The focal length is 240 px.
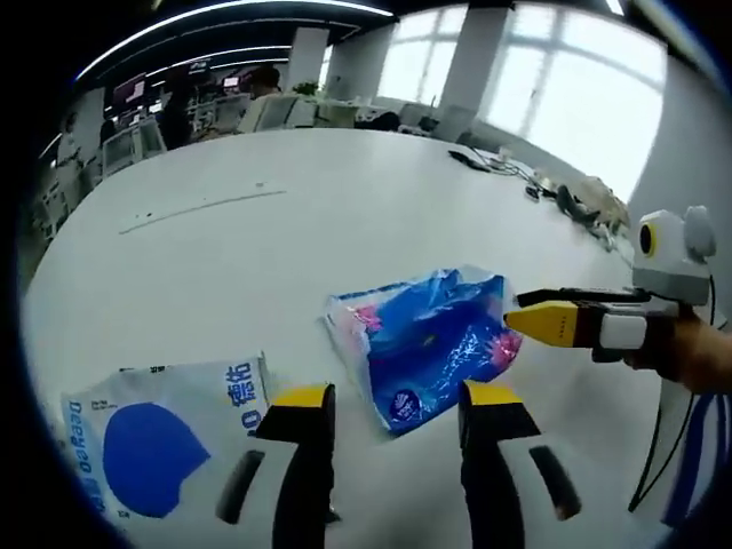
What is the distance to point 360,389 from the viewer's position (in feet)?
0.459

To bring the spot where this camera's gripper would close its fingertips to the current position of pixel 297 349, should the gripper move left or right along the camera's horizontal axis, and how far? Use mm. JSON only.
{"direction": "left", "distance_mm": 61}

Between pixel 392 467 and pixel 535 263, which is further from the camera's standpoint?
pixel 535 263

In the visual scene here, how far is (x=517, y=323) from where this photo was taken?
14.0cm

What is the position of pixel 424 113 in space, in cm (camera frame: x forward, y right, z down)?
(215.0, 38.0, -183.9)

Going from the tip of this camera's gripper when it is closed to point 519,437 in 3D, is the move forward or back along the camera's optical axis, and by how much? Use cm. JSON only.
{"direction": "back", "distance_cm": 6.2}

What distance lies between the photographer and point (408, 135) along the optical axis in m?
0.912

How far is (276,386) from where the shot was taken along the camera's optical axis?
13.1 centimetres

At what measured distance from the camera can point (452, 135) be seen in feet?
5.078

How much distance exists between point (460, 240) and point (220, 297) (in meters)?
0.279

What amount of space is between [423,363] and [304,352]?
0.080 m

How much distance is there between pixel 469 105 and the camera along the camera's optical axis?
200.4 cm

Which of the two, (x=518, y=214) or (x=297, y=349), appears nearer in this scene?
(x=297, y=349)

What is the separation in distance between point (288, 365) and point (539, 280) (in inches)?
12.01

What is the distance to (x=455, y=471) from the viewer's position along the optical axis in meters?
0.110

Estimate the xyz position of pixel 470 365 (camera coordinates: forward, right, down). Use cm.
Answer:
(16.2, 5.9, 6.0)

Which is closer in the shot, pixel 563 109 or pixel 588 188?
pixel 588 188

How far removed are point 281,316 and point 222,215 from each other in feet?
0.620

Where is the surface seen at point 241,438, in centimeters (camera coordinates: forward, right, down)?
(8.7, -7.5, 7.9)

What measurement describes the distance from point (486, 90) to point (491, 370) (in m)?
2.729

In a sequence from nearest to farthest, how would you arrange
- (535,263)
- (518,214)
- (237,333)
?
(237,333) < (535,263) < (518,214)

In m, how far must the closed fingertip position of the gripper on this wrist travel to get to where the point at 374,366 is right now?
0.009

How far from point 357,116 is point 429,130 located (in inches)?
29.03

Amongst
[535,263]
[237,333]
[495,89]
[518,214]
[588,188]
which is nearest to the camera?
[237,333]

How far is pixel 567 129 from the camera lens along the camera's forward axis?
1.302m

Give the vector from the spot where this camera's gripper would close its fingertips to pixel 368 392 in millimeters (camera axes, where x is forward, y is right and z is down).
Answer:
(9, -10, 15)

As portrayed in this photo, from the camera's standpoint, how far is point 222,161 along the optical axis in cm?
39.1
